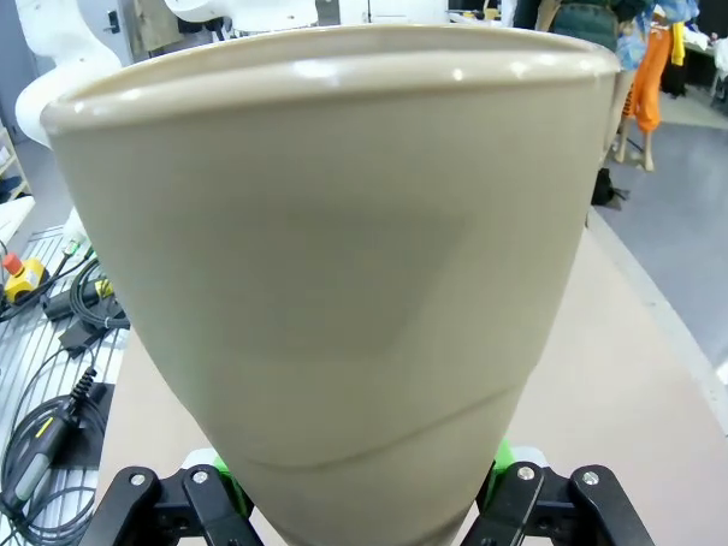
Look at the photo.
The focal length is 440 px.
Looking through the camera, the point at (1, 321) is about 62.6 centimeters away.
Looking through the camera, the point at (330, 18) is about 333.4 centimeters away.
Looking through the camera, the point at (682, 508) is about 26.2 centimeters away.
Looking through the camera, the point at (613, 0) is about 132.4 centimeters away.
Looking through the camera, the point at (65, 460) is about 45.5 centimeters away.
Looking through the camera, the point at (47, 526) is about 38.6 centimeters away.
